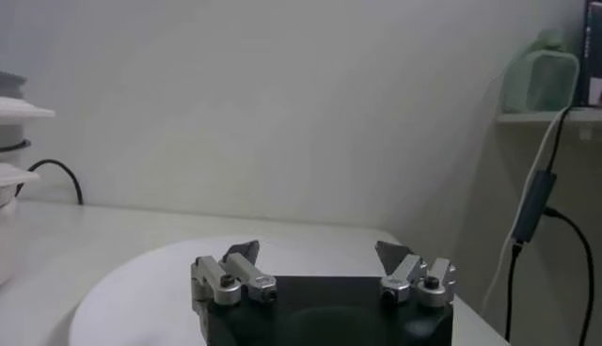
The plate at pixel 132,292 sits 305 mm from the camera.
In this photo, of the spot at pixel 216,247 and the spot at pixel 435,238, the one closer to the camera is the spot at pixel 216,247.
distance from the spot at pixel 373,155 to the plate at pixel 132,292 is roughly 514 mm
The straight-line distance between the spot at pixel 334,50 and the spot at pixel 435,238 is 487 mm.
Checking the spot at pixel 334,50 against the spot at pixel 566,320, the one with less depth is the spot at pixel 334,50.
Measured in 3D, the distance from the spot at pixel 216,247 to the spot at pixel 515,132 is 704 mm.
